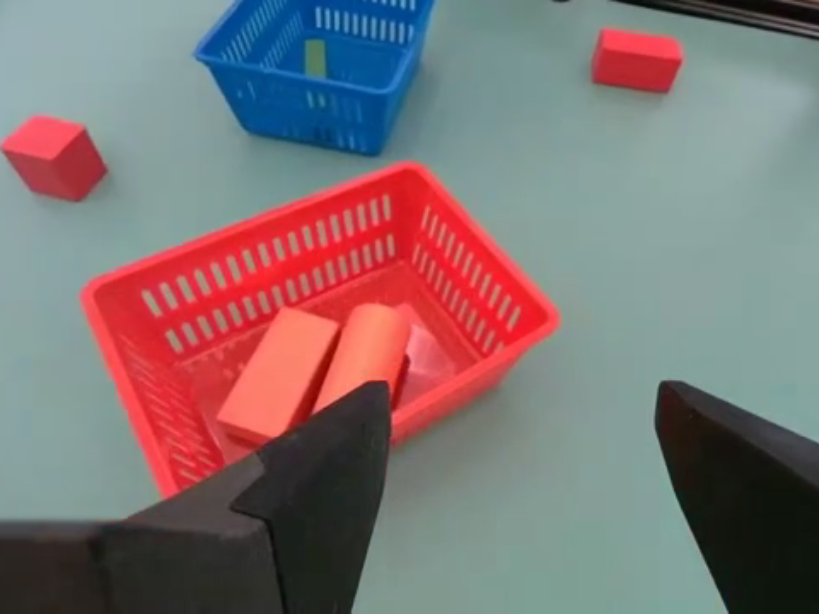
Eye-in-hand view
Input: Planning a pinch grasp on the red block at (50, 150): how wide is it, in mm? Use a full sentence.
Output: A gripper closing on the red block at (50, 150) needs an opening of about 40 mm.
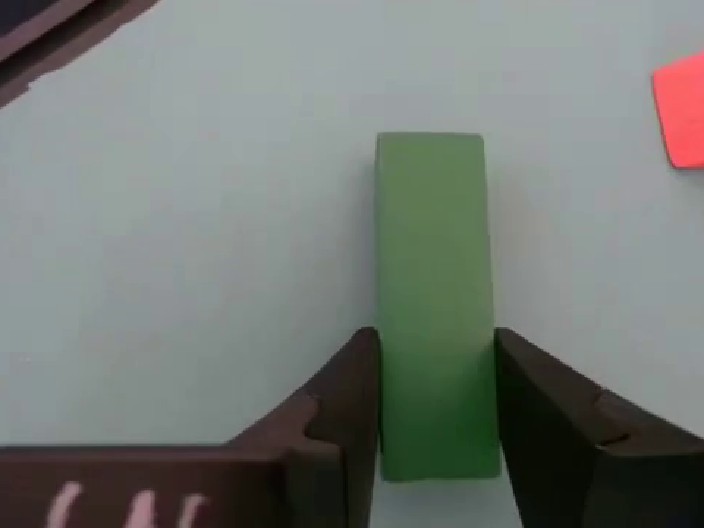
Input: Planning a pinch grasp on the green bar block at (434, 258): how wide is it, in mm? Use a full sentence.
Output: A gripper closing on the green bar block at (434, 258) needs an opening of about 23 mm.
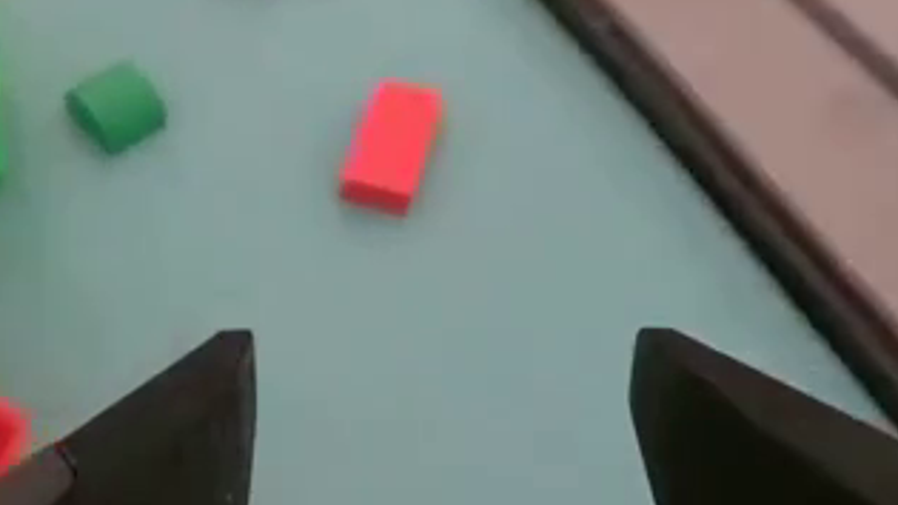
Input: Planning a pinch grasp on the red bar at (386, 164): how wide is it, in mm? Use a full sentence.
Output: A gripper closing on the red bar at (386, 164) needs an opening of about 31 mm.
